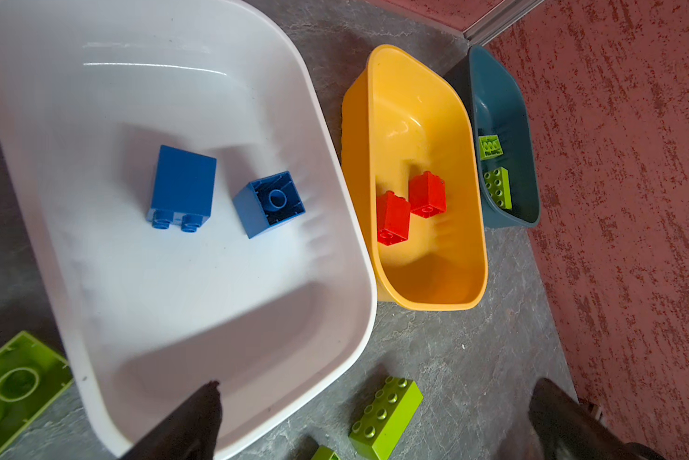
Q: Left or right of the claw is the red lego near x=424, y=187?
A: right
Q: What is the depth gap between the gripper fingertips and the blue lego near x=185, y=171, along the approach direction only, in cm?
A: 12.9 cm
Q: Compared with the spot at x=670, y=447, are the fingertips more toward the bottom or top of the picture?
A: top
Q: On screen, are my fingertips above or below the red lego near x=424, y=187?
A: below
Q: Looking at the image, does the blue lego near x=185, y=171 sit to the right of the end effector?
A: no
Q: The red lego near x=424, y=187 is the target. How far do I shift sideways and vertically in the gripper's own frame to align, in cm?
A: 6.0 cm right and 4.5 cm down
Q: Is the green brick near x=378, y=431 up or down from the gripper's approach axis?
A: down
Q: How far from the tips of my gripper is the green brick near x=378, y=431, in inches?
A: 7.6 in
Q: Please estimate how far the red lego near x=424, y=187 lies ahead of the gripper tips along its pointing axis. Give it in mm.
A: 278 mm
